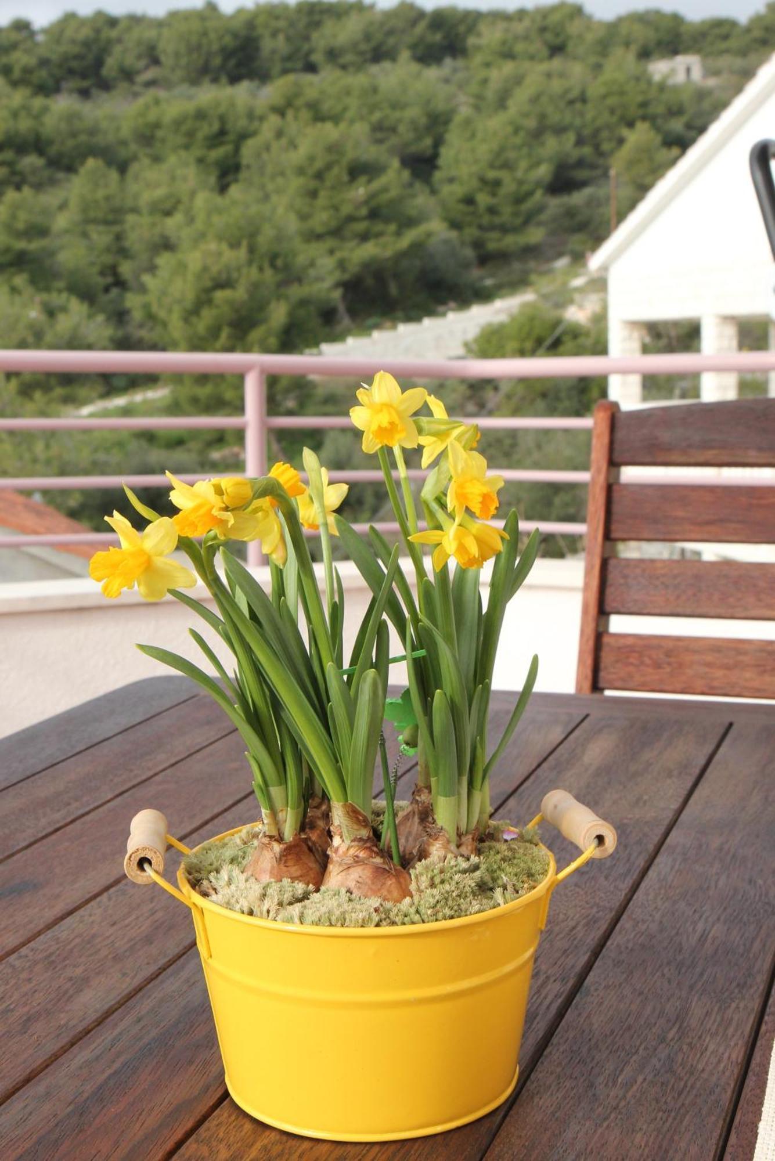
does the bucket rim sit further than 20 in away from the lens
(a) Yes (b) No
a
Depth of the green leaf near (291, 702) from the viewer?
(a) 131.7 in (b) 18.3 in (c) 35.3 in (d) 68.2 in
c
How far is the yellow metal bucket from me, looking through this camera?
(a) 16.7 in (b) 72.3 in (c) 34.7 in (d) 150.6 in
c
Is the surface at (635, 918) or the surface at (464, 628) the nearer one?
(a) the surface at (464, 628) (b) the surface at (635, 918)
a
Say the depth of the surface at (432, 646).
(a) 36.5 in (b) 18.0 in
a
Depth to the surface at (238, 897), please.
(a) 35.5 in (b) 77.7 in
a
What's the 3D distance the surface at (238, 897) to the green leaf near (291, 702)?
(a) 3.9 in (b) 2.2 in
a
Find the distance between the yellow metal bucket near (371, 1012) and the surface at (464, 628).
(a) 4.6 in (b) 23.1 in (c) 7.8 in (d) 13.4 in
c
